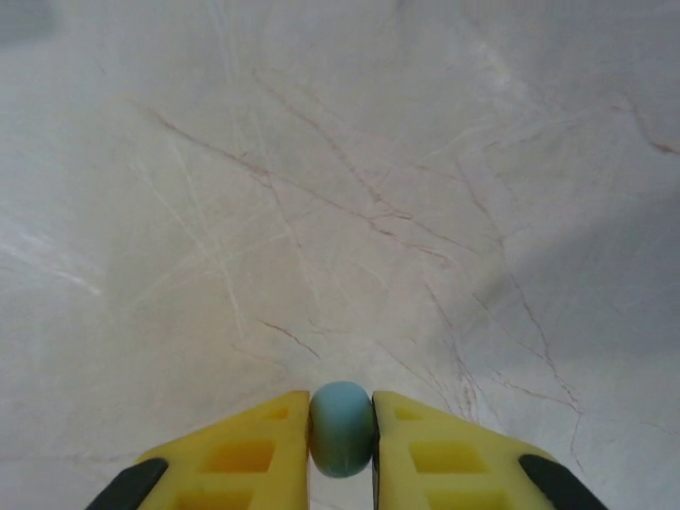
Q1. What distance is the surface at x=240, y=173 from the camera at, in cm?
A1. 8.9 cm

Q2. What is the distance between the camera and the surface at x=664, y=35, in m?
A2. 0.108 m

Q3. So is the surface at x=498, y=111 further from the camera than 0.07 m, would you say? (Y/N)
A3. Y

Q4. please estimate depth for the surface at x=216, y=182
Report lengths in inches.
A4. 3.5 in

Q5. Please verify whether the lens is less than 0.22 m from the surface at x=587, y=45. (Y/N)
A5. Y

